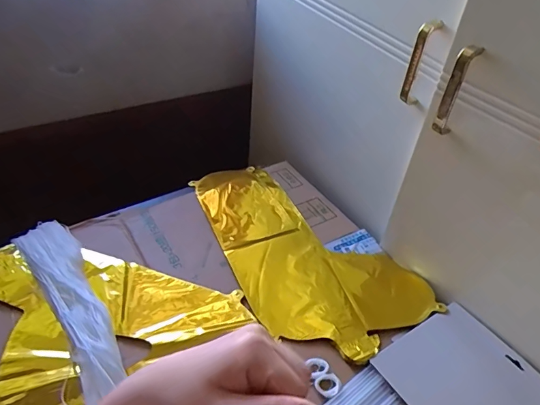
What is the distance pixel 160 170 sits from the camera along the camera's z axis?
3.717 feet

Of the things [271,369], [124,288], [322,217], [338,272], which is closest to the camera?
[271,369]

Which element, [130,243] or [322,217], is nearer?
[130,243]

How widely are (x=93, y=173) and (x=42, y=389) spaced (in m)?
0.727

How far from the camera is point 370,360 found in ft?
1.656

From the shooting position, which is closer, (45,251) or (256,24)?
(45,251)

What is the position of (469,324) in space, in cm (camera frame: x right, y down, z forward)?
(26.0, 15.9, 55.5)

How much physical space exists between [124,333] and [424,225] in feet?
1.424

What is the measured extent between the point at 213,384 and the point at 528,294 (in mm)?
543

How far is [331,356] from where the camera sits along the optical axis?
515mm

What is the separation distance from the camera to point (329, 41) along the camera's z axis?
105.7 centimetres

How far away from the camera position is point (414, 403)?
0.471 m

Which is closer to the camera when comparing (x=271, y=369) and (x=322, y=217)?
(x=271, y=369)

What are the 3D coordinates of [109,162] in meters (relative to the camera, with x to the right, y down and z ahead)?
(-0.414, -0.103, 1.097)

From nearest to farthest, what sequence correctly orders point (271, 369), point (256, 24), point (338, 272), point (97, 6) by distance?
point (271, 369), point (338, 272), point (97, 6), point (256, 24)

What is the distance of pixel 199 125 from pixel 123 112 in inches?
7.17

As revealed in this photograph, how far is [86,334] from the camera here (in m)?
0.483

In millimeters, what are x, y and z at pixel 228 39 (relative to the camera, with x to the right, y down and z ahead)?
(-90, -353, 923)

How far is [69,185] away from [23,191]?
0.105 meters

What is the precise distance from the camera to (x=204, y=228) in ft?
2.162

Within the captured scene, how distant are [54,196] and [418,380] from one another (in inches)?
38.30

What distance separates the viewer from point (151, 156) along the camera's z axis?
1097mm

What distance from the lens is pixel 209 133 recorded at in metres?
1.090
